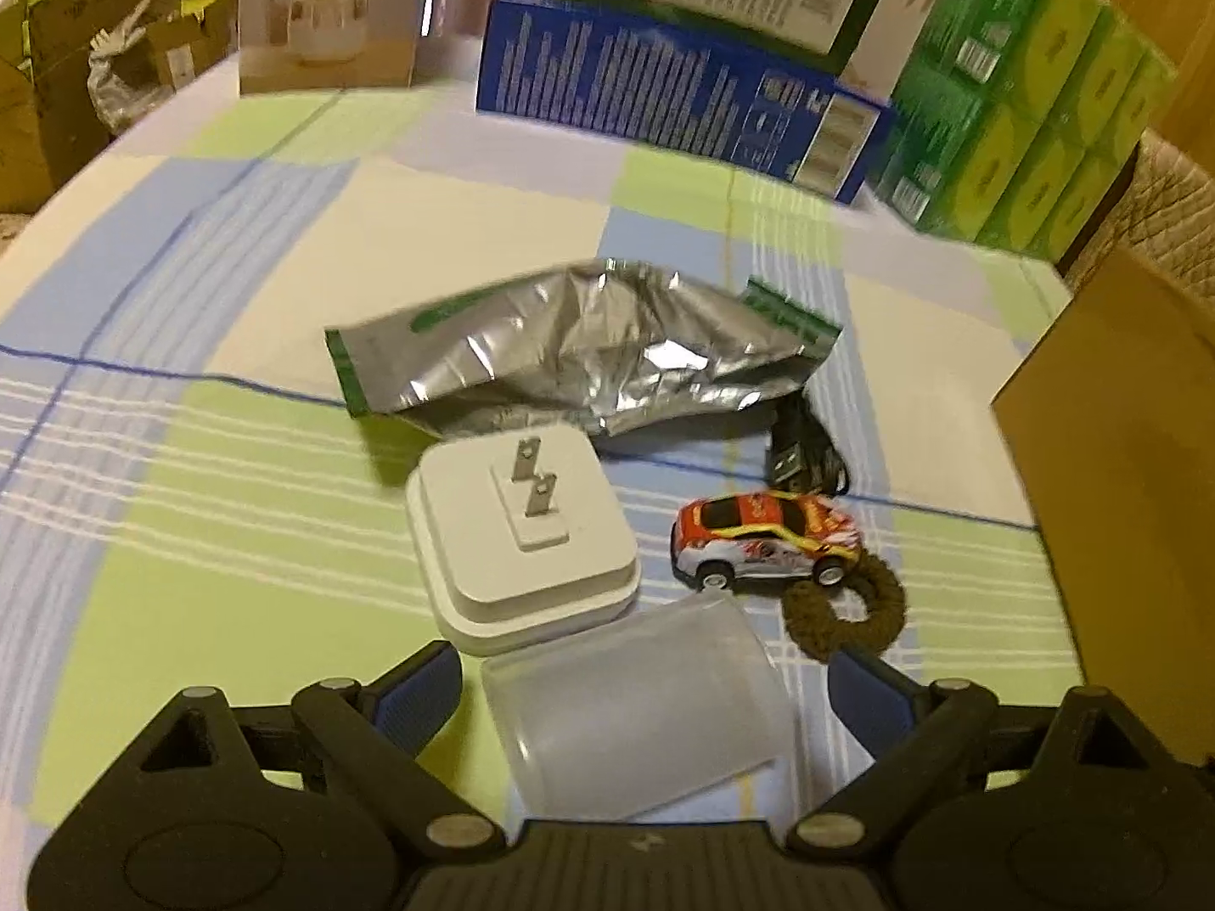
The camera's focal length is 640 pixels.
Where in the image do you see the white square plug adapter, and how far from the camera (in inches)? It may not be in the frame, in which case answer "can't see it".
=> [524, 541], 7 in
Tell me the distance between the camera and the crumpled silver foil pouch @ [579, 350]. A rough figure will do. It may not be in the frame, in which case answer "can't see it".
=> The distance between the lens and the crumpled silver foil pouch @ [579, 350] is 8 in.
